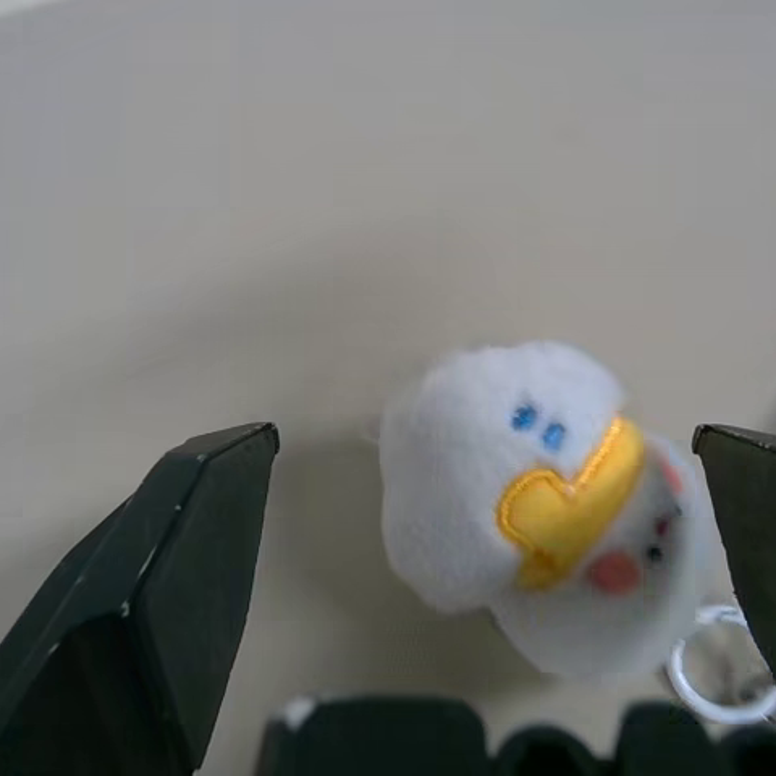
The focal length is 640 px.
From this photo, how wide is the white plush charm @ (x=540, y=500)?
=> 6.4 cm
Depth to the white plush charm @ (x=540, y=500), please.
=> 10.8 cm
